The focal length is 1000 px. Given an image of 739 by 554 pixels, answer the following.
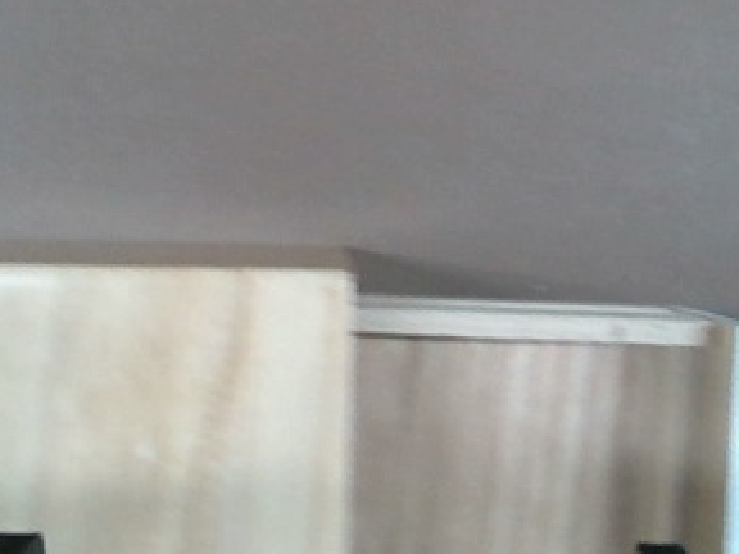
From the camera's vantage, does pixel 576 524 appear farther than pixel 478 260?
No

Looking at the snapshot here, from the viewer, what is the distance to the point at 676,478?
0.377 m

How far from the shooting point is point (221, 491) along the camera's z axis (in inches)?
12.14

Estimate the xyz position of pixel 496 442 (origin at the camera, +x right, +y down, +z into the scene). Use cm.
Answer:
(5.4, 6.9, 42.0)

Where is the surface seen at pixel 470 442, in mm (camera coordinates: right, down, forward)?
(43, 69, 420)

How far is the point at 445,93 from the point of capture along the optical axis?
51.2cm

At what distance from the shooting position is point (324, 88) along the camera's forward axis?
51.0cm

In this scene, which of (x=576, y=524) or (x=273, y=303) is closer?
(x=273, y=303)

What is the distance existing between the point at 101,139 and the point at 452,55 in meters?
0.186

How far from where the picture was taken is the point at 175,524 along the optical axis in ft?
1.013

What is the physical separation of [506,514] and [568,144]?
198 mm

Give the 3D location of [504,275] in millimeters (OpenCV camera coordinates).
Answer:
(71, -1, 519)

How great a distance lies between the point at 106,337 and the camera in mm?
305

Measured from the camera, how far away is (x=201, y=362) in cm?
30.6

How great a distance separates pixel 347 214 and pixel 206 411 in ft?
0.734

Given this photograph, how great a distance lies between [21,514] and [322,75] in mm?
280

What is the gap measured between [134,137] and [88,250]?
2.44 inches

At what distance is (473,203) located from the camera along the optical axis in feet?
1.693

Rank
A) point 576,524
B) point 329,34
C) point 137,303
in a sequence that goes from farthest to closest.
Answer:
point 329,34
point 576,524
point 137,303

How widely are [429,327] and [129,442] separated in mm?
129

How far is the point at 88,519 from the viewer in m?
0.308

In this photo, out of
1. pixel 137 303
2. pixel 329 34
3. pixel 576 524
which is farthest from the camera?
pixel 329 34

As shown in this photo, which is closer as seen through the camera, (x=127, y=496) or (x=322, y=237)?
(x=127, y=496)
